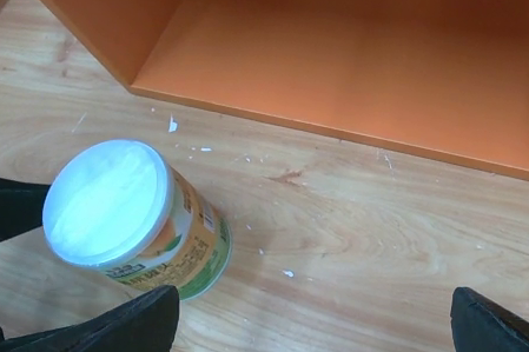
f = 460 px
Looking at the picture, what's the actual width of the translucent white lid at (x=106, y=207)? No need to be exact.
Just about 3 inches.

